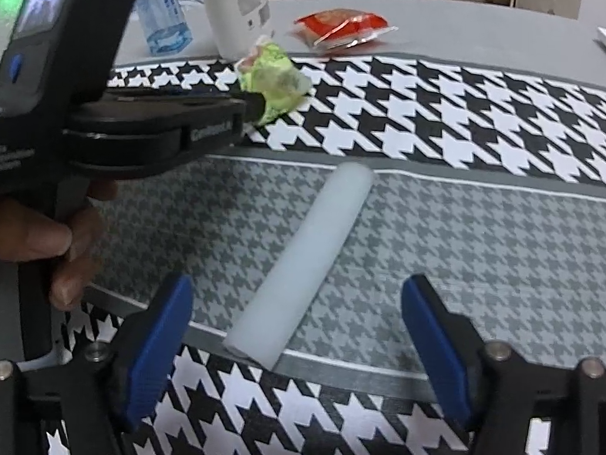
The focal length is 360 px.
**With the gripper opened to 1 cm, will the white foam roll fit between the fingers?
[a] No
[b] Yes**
a

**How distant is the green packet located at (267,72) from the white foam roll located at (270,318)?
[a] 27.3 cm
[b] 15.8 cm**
b

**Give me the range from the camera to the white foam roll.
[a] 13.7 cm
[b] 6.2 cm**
a

